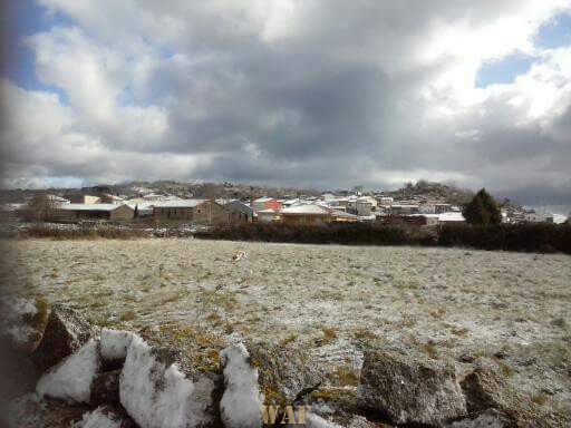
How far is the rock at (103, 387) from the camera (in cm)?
353.9
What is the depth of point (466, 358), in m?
5.535
